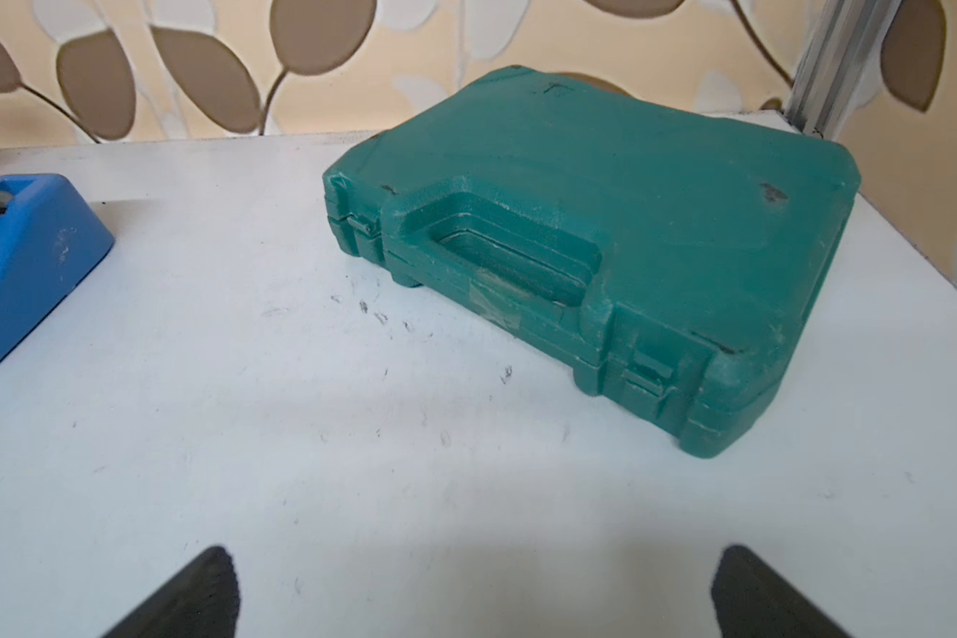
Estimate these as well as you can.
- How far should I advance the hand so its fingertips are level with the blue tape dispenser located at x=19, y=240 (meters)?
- Estimated 0.188 meters.
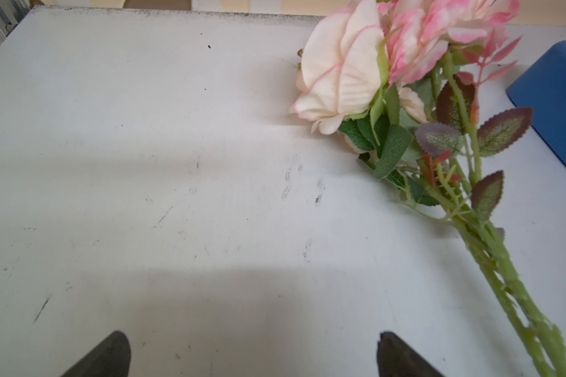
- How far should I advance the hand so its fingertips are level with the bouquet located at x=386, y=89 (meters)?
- Estimated 0.119 meters.
